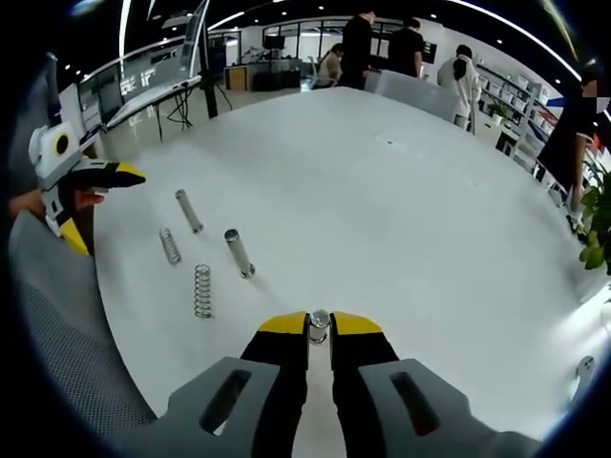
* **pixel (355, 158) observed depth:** 13.7 in
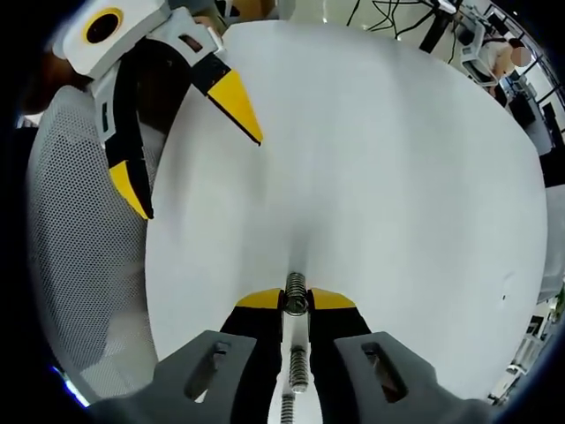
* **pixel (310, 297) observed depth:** 3.9 in
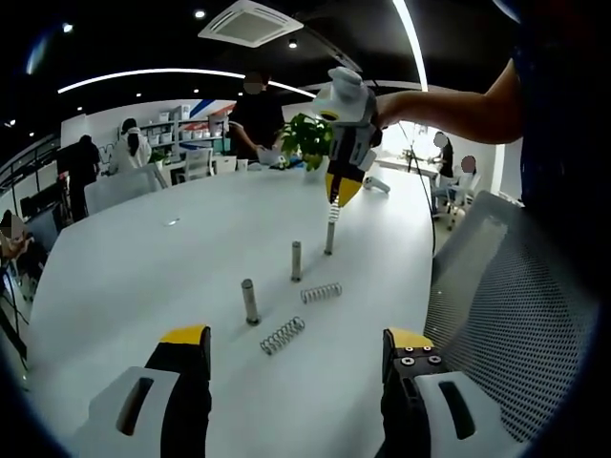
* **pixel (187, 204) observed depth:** 24.0 in
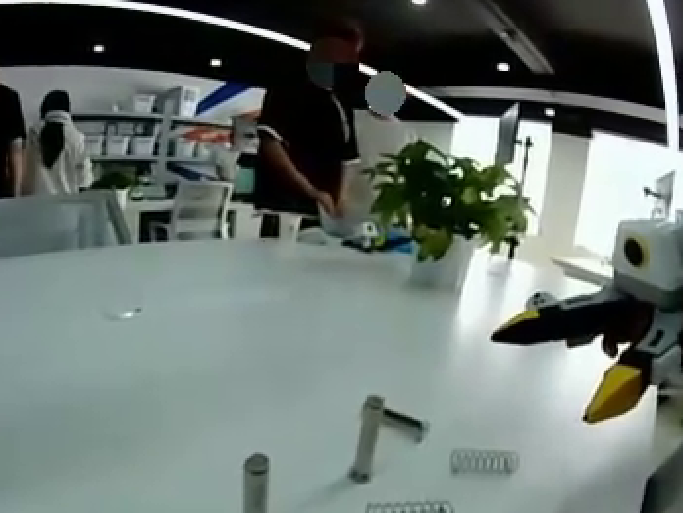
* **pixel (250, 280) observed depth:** 30.5 in
